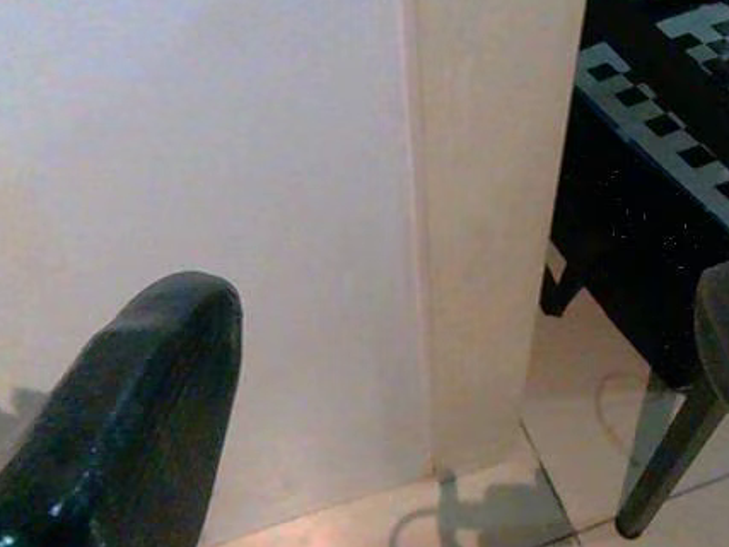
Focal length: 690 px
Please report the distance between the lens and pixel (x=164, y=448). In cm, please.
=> 7.3 cm
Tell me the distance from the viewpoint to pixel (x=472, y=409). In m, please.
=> 0.701 m
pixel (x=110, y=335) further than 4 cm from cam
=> yes
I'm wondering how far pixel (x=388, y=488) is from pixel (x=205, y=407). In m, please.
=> 0.764 m
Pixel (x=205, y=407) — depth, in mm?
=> 85 mm
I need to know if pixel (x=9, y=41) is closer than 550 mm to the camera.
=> yes
